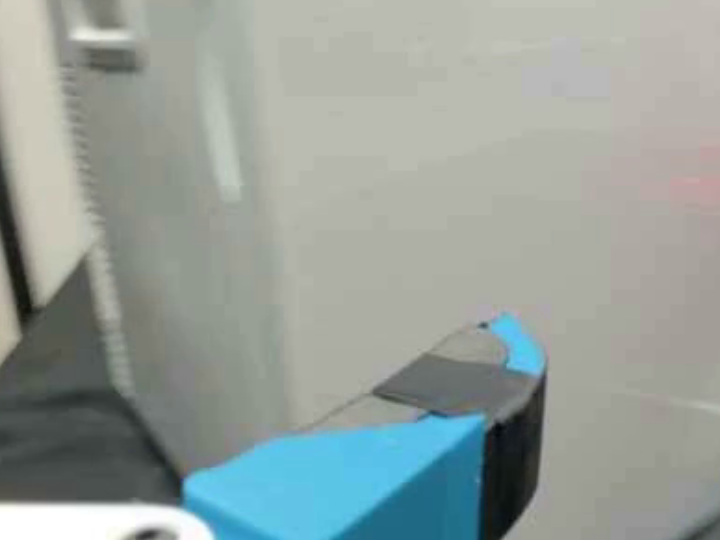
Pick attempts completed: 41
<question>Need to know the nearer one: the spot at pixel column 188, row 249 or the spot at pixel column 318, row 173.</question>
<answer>spot at pixel column 318, row 173</answer>
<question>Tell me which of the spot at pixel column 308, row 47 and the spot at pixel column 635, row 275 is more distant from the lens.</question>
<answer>spot at pixel column 635, row 275</answer>
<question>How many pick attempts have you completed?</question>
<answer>I have completed 41 pick attempts.</answer>
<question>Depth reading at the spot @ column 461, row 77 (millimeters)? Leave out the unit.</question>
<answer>288</answer>
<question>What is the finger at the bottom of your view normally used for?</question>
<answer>Gripping objects</answer>
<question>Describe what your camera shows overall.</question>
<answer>A large, smooth grey surface fills most of the view, with a faint reddish patch at the right. A blue gripper finger with dark grey and black parts reaches in from the bottom. At the left there is a dark area below a cream-coloured background.</answer>
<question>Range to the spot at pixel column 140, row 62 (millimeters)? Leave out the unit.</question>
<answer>384</answer>
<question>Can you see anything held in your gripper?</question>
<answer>No, I can't see anything held in my gripper.</answer>
